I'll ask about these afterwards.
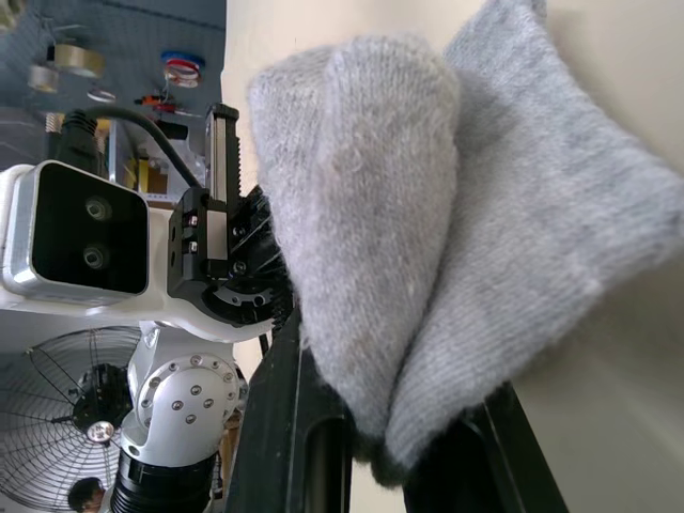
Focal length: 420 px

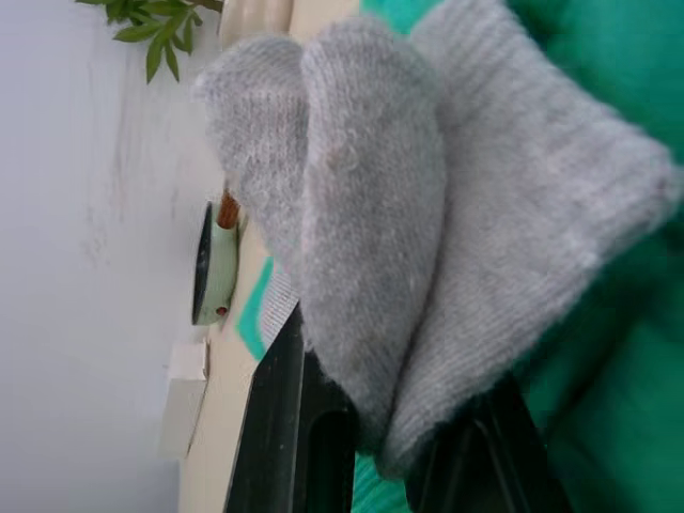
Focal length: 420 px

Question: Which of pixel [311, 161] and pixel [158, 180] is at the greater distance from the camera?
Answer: pixel [158, 180]

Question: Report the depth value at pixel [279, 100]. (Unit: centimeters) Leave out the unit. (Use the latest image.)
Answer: 7

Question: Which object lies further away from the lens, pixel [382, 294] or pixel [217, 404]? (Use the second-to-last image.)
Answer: pixel [217, 404]

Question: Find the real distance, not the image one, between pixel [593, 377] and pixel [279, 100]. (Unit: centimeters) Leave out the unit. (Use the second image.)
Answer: 7

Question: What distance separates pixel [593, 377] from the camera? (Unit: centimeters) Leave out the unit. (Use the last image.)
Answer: 7

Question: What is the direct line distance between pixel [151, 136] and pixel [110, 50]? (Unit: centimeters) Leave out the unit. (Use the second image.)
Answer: 13

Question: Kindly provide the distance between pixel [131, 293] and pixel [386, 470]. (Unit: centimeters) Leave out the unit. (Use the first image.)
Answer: 13

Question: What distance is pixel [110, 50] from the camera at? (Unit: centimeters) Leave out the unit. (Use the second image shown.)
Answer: 64

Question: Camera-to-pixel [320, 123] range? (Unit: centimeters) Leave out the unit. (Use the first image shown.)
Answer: 7

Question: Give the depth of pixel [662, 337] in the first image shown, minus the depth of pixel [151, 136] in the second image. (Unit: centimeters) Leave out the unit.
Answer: -62

